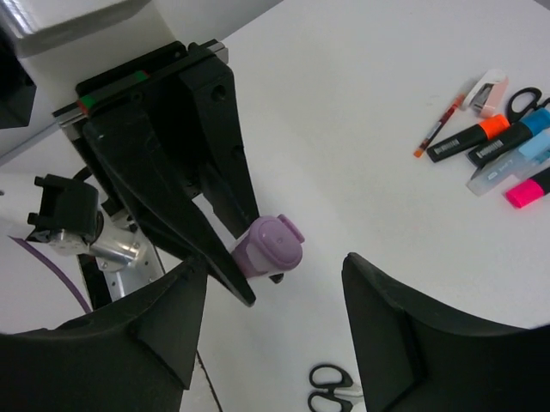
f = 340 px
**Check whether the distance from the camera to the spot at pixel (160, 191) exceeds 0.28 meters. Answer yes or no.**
no

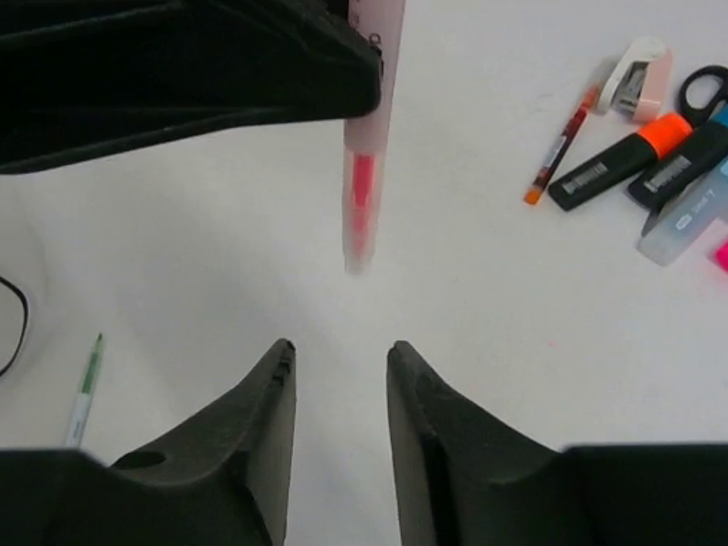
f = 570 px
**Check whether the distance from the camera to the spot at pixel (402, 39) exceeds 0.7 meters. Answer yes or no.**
no

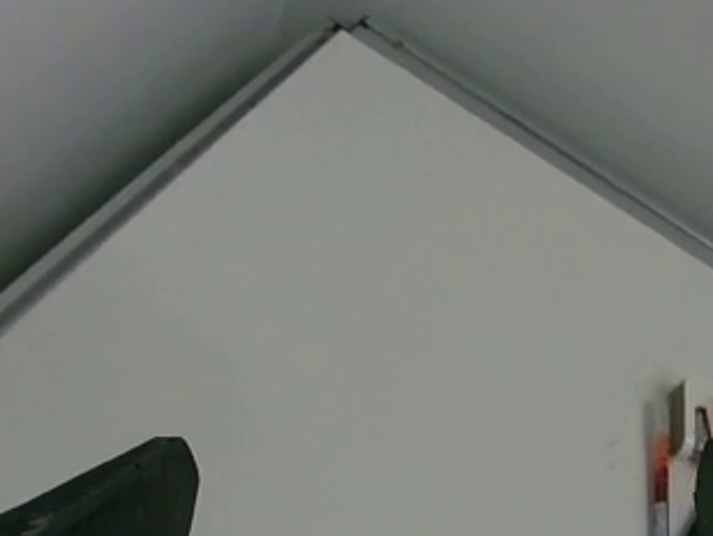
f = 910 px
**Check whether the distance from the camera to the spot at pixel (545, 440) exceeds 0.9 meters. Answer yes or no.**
no

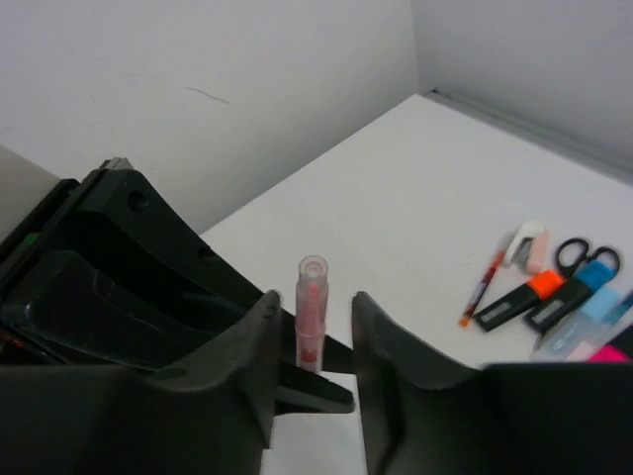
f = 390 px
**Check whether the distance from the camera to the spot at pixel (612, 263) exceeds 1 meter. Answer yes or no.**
no

